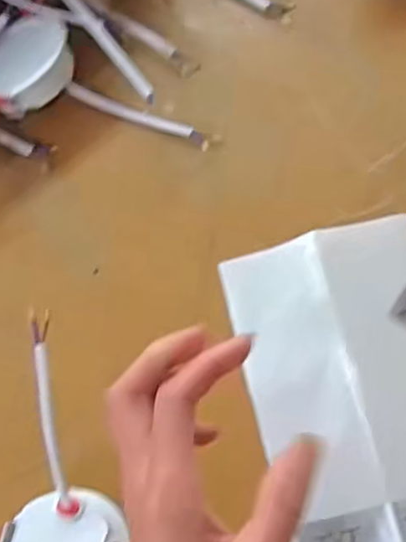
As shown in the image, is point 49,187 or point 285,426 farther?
point 49,187

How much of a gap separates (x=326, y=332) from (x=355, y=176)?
114 millimetres

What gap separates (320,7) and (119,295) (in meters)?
0.249

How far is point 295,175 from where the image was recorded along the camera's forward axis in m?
0.449

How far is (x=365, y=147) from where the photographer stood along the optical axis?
0.449m

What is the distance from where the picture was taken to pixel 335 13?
0.487 metres

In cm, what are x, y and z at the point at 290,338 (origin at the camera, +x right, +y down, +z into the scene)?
(5.4, 4.2, 40.3)

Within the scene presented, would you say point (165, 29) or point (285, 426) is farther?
point (165, 29)

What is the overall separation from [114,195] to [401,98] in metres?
0.204

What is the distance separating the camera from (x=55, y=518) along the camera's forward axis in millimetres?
369

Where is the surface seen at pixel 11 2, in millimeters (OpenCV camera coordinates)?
(-128, -178, 486)

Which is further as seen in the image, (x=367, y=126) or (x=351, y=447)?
(x=367, y=126)

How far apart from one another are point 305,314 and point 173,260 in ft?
0.321

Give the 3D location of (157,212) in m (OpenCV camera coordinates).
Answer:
(-0.029, -0.038, 0.457)

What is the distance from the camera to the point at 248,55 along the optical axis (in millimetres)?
478

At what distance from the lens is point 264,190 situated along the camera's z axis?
450 millimetres

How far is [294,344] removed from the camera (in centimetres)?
40.2

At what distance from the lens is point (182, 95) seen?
0.473m

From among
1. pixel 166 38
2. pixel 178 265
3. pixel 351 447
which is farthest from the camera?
pixel 166 38

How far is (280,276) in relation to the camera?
1.356ft

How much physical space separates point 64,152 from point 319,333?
22.2 cm

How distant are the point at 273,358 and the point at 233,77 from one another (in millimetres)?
198

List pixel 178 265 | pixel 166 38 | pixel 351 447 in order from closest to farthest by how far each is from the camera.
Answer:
pixel 351 447 < pixel 178 265 < pixel 166 38
